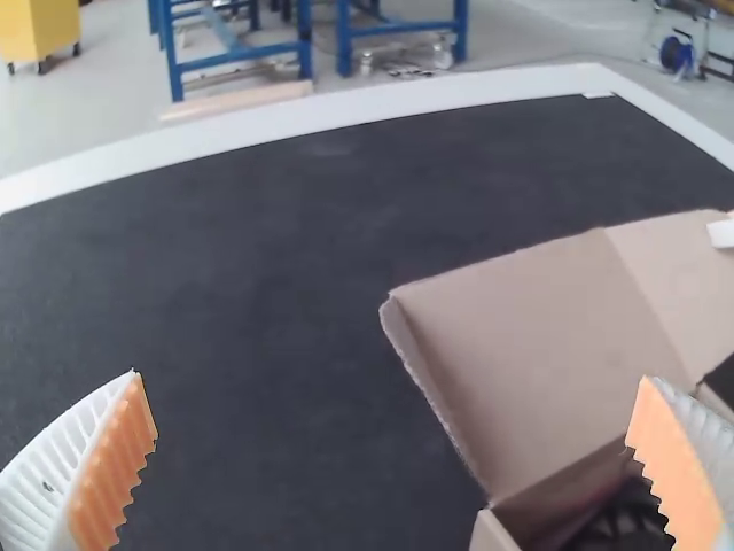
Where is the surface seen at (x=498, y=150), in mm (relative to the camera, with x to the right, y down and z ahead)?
(132, -174, 789)

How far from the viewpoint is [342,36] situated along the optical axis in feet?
9.724

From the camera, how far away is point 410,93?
37.45 inches

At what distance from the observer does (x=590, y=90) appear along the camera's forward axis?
0.997 meters

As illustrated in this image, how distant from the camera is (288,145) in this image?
80.4 cm

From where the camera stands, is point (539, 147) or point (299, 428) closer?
point (299, 428)

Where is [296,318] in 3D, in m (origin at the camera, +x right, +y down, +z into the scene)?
(-0.084, 0.027, 0.536)

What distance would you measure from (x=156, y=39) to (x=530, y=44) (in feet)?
8.921

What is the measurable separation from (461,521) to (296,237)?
0.350m

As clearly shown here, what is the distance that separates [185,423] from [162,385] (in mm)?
47

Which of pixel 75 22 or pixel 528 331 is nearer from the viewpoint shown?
pixel 528 331

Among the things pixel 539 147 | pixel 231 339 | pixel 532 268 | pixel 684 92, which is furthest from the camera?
pixel 684 92

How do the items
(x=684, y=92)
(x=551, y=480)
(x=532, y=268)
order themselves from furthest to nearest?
(x=684, y=92)
(x=532, y=268)
(x=551, y=480)

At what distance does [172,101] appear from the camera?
295.0 cm

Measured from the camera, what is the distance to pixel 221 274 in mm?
584

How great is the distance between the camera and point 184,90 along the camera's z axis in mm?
2865

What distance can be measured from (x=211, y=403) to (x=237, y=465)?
64 mm

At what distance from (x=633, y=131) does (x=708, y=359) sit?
609mm

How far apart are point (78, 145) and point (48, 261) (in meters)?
2.473

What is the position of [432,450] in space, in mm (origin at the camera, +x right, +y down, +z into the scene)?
(26, 114, 429)

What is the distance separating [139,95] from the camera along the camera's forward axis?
10.303 feet

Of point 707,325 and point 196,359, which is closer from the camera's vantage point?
point 707,325

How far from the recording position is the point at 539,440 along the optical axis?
31.3 centimetres
